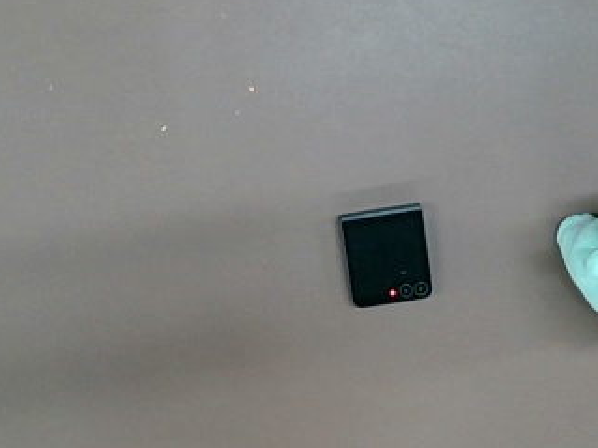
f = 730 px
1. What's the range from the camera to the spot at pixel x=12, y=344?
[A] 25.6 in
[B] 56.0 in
[A] 25.6 in
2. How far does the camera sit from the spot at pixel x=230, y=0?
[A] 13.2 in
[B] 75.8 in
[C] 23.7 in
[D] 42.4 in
[C] 23.7 in
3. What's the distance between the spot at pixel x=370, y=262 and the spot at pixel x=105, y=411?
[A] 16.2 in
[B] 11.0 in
[B] 11.0 in
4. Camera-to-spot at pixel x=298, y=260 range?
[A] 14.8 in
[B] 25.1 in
[B] 25.1 in
